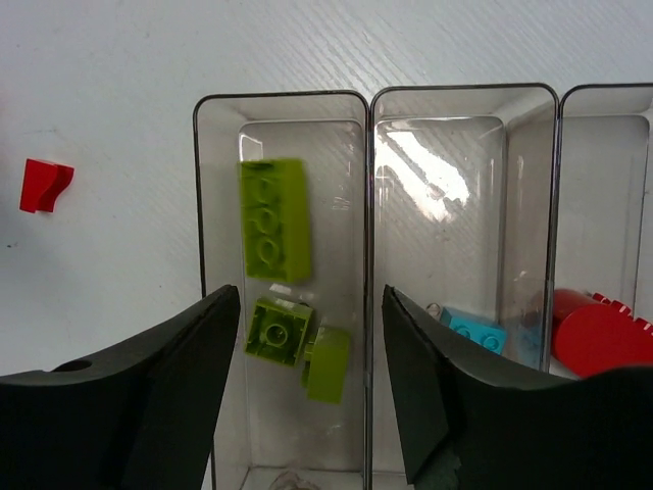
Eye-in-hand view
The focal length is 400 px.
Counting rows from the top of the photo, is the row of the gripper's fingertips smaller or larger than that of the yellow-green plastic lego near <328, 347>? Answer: Smaller.
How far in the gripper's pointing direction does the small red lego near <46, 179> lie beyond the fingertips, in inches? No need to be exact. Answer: 4in.
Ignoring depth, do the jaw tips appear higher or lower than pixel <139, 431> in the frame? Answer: Higher.
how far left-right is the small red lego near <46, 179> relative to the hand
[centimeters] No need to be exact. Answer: Left 16cm.
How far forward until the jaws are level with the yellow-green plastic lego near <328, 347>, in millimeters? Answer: 14mm.
